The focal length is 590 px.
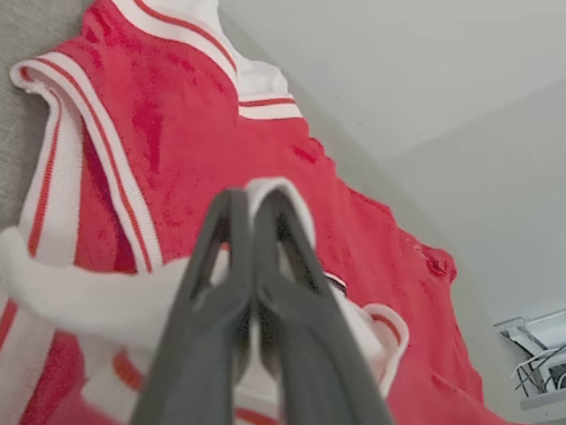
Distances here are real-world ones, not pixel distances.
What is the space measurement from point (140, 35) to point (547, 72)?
2.085 ft

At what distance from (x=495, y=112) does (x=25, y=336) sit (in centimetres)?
75.2

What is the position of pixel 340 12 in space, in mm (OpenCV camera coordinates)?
(65, -225, 637)

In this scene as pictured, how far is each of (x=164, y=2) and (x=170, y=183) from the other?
0.11 m

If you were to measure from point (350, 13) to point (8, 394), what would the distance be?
56.4 centimetres

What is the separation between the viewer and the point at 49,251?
194mm

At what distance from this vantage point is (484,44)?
0.70 meters

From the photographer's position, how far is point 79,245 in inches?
8.17

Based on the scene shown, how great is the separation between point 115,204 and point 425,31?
54.7cm

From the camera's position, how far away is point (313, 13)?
24.94 inches

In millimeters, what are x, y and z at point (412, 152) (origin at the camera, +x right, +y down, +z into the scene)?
(187, -90, 866)

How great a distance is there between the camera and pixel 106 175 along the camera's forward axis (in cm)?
22.4

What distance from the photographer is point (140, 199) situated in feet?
0.77

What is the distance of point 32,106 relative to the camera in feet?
0.69

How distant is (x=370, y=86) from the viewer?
741 mm

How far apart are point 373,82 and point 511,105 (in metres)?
0.21

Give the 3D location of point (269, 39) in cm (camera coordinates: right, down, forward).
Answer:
(-1.6, -20.0, 65.8)

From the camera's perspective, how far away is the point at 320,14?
637 millimetres
